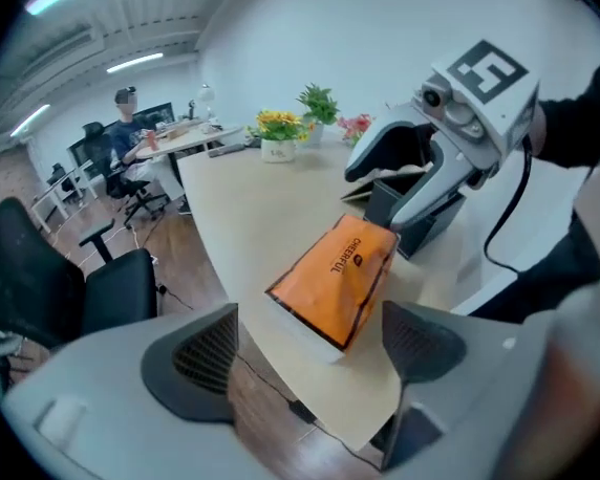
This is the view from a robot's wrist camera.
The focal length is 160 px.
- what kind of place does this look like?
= an office or workspace
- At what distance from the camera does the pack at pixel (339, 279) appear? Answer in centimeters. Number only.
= 13.4
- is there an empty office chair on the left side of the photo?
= yes, a black one
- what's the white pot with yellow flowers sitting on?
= the pot of yellow flowers is on the light wooden table.
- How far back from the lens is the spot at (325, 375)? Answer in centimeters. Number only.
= 14.2
